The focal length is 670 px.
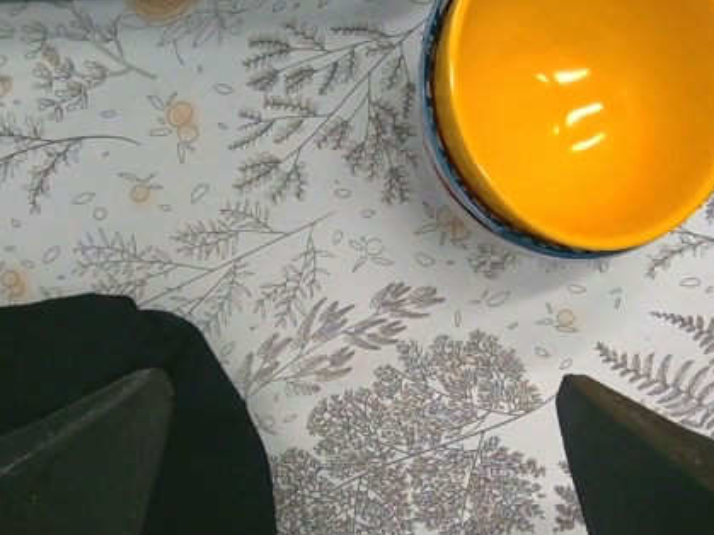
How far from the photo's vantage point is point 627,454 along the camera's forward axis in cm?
10.8

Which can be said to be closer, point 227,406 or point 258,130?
point 227,406

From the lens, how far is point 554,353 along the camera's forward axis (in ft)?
1.004

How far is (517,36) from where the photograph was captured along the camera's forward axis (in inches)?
9.59

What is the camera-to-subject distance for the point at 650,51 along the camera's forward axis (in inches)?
9.70

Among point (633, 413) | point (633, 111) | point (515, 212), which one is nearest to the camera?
point (633, 413)

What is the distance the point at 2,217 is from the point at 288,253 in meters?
0.145

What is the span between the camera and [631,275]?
0.999 feet

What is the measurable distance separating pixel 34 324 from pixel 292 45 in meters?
0.174

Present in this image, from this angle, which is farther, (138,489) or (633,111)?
(633,111)

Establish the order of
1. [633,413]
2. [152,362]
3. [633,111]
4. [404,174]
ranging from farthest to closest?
1. [404,174]
2. [152,362]
3. [633,111]
4. [633,413]

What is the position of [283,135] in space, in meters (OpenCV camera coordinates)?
(-0.035, -0.062, 0.322)

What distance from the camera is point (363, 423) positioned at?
1.025ft

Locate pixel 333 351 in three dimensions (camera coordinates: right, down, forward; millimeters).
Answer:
(-11, 40, 315)

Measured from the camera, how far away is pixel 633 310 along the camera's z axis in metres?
0.304

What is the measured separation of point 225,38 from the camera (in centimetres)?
32.7

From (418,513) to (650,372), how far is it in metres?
0.126

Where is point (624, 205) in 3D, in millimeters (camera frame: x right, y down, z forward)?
(96, -22, 239)

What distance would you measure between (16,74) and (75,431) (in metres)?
0.289

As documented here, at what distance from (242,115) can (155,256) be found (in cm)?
8.0

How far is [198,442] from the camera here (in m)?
0.293

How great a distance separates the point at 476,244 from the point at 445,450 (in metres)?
0.097
